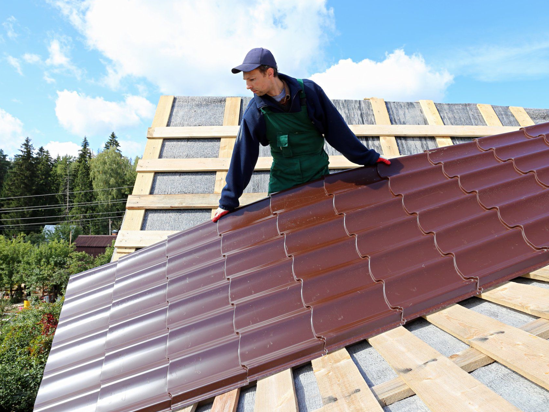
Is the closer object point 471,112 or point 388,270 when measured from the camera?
point 388,270

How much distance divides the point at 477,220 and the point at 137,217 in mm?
3857

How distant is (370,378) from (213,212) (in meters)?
3.49

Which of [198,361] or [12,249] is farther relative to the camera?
[12,249]

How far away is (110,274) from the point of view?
10.9ft

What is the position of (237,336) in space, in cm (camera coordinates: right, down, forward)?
(-20, 70, 207)

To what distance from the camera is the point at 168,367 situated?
6.87 feet

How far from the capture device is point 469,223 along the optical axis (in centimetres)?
236

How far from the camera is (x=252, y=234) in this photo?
2.82 m

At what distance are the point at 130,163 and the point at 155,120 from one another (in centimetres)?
6343

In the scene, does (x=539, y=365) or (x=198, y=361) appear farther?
(x=198, y=361)

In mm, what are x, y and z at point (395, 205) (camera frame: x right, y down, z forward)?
(839, -2, 2626)

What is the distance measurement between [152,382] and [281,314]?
0.79 m

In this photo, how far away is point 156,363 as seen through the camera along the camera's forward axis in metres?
2.18

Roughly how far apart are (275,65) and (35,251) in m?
44.5

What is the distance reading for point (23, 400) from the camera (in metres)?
13.7

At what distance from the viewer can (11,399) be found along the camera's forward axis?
13603mm

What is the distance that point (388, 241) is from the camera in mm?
2346

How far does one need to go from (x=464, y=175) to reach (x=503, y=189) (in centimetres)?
30

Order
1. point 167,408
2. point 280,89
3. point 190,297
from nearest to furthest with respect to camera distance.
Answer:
point 167,408, point 190,297, point 280,89

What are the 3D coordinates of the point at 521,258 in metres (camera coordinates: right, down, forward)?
(1.35, 0.28, 2.07)

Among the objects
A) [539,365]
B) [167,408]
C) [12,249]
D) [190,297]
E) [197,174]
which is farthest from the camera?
[12,249]

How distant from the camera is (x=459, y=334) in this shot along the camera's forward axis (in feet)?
5.34
